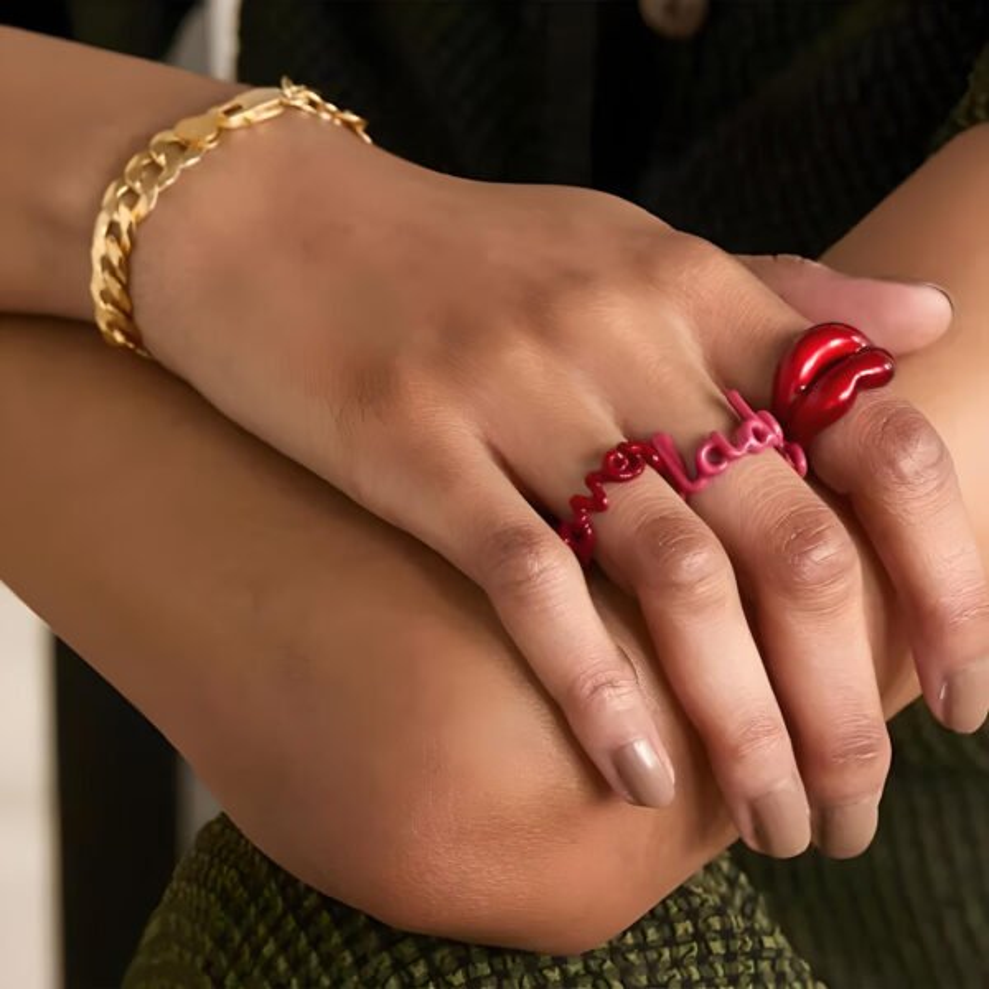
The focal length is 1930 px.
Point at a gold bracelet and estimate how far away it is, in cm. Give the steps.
Location: (162, 175)
Endpoints: (89, 290), (284, 76)
Size in the image = √((284 - 89)² + (290 - 76)²) = 290 px
Physical size ≈ 5.3 cm
Distance from the camera = focal length · physical size / size in the image = 1930 · 5.3 / 290 = 35.3 cm
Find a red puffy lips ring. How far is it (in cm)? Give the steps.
Location: (826, 378)
Endpoints: (780, 421), (867, 338)
Size in the image = √((867 - 780)² + (421 - 338)²) = 120 px
Physical size ≈ 1.9 cm
Distance from the camera = focal length · physical size / size in the image = 1930 · 1.9 / 120 = 30.6 cm
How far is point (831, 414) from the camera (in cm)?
30.2
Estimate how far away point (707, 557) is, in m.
0.287
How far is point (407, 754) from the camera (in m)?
0.284
